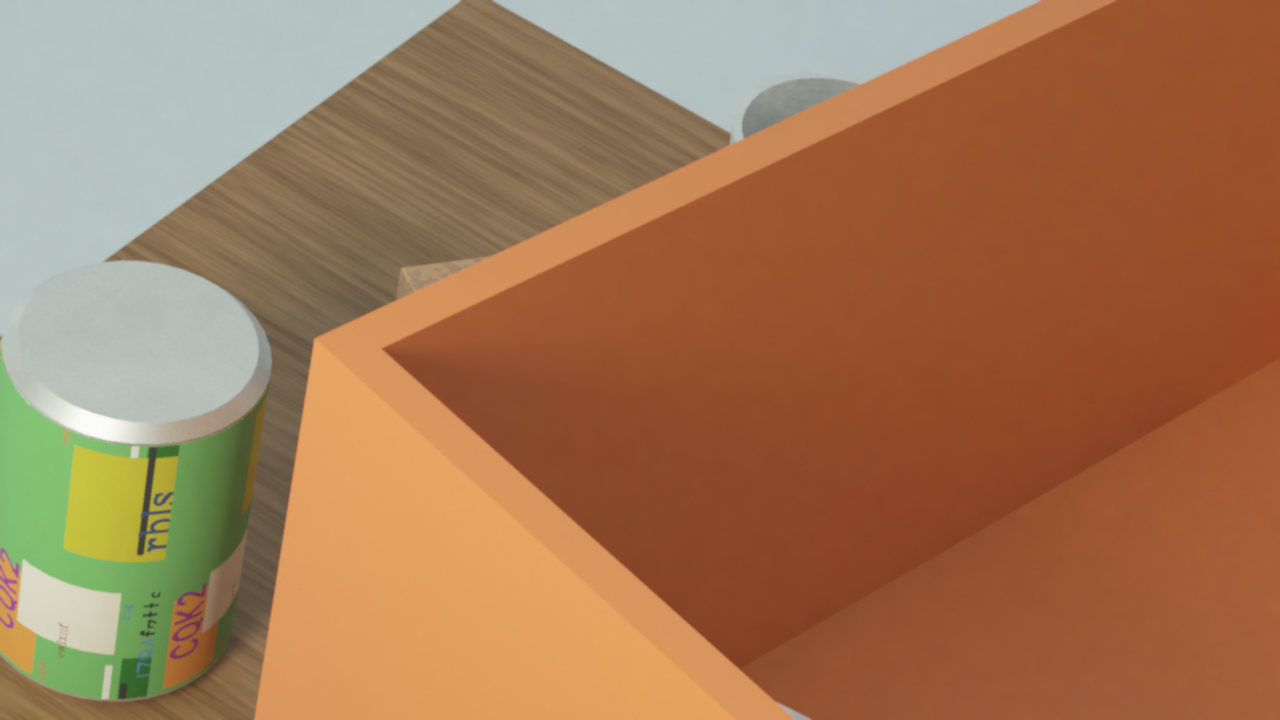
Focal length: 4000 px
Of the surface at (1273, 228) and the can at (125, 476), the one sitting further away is the surface at (1273, 228).
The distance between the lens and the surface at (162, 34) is 9 feet.
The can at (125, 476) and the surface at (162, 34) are 6 feet apart.
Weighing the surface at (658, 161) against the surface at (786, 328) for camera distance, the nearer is the surface at (786, 328).
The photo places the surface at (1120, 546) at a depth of 4 feet.
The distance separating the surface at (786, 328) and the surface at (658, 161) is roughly 1 foot.
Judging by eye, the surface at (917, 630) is 4 feet from the camera.
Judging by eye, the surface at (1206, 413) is 4 feet from the camera.
